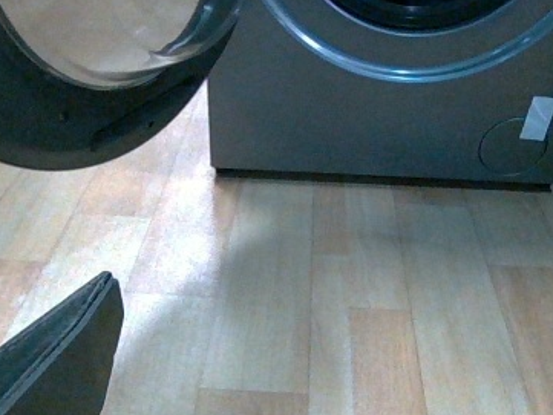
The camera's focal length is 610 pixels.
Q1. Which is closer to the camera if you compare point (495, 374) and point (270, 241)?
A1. In the depth comparison of point (495, 374) and point (270, 241), the closer one is point (495, 374).

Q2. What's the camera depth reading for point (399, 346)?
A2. Relative to the camera, point (399, 346) sits at a depth of 0.793 m.

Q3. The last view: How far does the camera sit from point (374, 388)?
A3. Point (374, 388) has a depth from the camera of 0.738 m.

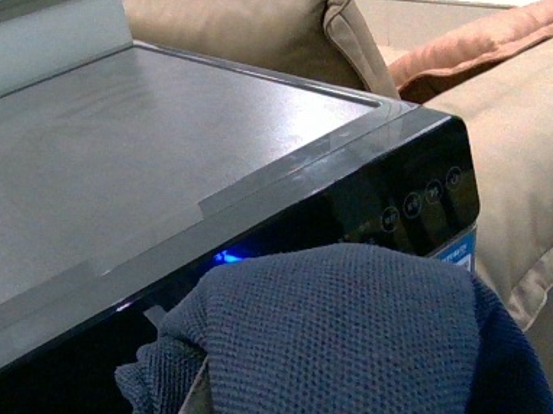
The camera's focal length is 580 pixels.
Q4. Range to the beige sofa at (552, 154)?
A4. The estimated depth of the beige sofa at (552, 154) from the camera is 0.679 m.

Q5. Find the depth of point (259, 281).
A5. The distance from the camera to point (259, 281) is 0.083 m.

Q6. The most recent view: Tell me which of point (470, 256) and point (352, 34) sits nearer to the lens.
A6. Between point (352, 34) and point (470, 256), the nearer to the camera turns out to be point (470, 256).

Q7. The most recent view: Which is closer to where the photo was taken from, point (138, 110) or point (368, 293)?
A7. From the camera's viewpoint, the closer of point (138, 110) and point (368, 293) is point (368, 293).

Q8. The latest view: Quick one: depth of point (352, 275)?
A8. The estimated depth of point (352, 275) from the camera is 0.082 m.

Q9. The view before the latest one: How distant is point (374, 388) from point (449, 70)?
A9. In the real scene, point (449, 70) and point (374, 388) are separated by 0.501 m, point to point.

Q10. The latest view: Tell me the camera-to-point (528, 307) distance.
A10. Measured from the camera, point (528, 307) is 0.590 m away.

